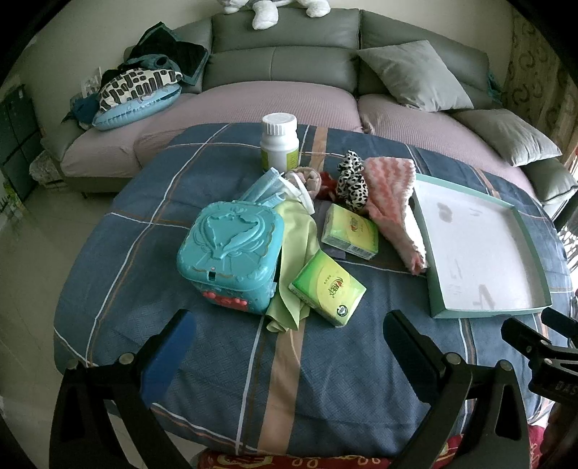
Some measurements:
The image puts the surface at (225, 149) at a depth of 39 cm.
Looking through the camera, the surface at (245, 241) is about 17 cm away.
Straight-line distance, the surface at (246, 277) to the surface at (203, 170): 28 cm.
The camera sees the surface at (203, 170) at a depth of 35 cm.
